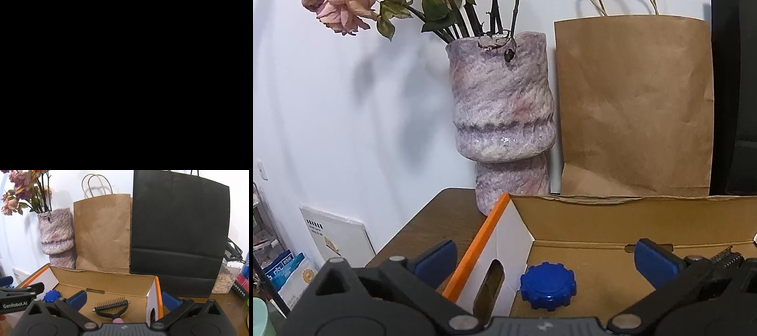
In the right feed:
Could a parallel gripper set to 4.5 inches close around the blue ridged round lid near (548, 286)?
Yep

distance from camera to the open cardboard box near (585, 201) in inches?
11.4 inches.

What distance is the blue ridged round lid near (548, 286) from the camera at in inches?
It's about 9.5 inches away.

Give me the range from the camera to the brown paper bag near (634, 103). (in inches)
That's 12.5 inches.

